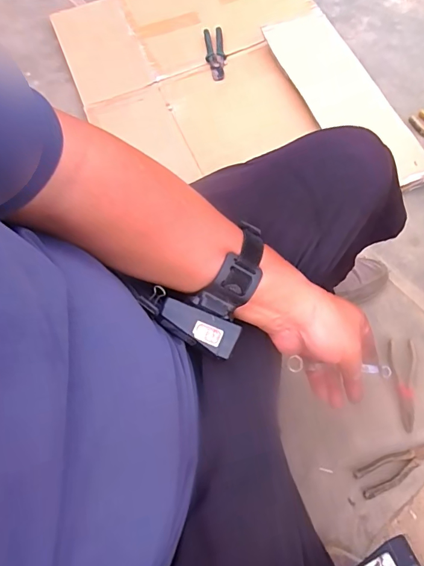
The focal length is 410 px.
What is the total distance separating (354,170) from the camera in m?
0.38

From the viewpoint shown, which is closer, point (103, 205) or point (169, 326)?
point (103, 205)

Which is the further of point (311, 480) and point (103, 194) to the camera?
point (311, 480)

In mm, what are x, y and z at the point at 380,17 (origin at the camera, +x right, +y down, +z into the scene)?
(477, -744, 1037)

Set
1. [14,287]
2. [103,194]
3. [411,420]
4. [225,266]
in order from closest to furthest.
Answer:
[14,287]
[103,194]
[225,266]
[411,420]

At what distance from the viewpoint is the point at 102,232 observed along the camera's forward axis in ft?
1.02

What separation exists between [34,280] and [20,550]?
117mm

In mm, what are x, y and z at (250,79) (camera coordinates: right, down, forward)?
(111, -529, 1027)

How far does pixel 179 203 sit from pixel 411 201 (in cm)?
71.8

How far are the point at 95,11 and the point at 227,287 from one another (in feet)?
3.95

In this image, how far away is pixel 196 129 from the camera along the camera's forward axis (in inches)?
42.64

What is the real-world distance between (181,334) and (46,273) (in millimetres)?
137

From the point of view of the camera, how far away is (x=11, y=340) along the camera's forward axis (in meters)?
0.20

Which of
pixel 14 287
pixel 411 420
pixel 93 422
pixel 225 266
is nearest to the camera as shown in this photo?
pixel 14 287

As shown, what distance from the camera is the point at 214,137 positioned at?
1082 mm

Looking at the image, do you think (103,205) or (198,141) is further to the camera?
(198,141)

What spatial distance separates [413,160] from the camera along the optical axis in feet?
2.77

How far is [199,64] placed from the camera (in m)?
1.07

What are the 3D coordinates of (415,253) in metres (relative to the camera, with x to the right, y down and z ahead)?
(0.442, -0.064, 0.806)

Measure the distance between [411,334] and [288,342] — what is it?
50.0 cm

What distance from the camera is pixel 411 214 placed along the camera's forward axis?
838mm

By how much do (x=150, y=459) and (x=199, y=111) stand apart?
3.119 ft

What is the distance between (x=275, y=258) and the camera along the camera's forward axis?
0.36 meters
